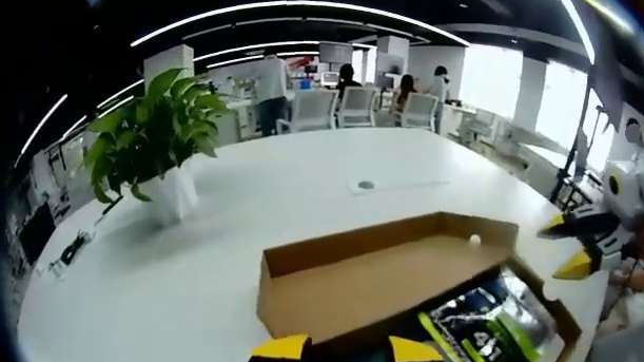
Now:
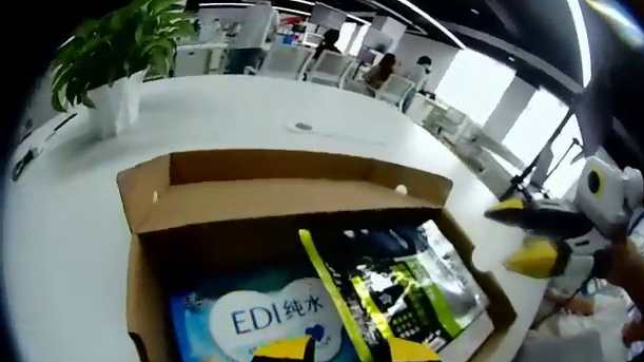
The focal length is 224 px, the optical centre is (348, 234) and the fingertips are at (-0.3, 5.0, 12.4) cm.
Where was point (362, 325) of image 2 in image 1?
out of view
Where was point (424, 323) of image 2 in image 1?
[513, 360]
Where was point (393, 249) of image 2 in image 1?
[485, 306]
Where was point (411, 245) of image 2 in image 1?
[497, 297]
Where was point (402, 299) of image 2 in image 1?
[497, 346]
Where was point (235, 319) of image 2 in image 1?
out of view
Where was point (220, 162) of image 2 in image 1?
[313, 249]
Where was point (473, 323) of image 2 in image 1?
[548, 347]
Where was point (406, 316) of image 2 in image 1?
[501, 358]
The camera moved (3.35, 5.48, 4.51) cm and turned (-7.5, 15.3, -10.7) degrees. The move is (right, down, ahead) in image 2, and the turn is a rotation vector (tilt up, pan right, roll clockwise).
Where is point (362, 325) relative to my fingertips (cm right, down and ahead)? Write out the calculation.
Same point in image 1: out of view, so can't triangulate
Depth by eye ≈ 12.6 cm
Right of the camera ≈ 0.8 cm
Down from the camera ≈ 5.4 cm
Offset = (right, down, depth) - fingertips = (0.8, 5.4, 12.6) - (-0.3, 5.0, 12.4) = (1.1, 0.4, 0.2) cm
Would closing now pinch that exact spot? yes
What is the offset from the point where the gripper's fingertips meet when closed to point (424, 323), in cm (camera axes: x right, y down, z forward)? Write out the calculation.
Same point in image 1: (513, 360)
Lens distortion: too large to triangulate
Depth by eye ≈ 14.3 cm
Right of the camera ≈ 5.3 cm
Down from the camera ≈ 6.2 cm
Offset = (right, down, depth) - fingertips = (5.3, 6.2, 14.3) - (-0.3, 5.0, 12.4) = (5.6, 1.2, 1.9) cm
Would closing now pinch that exact spot? no
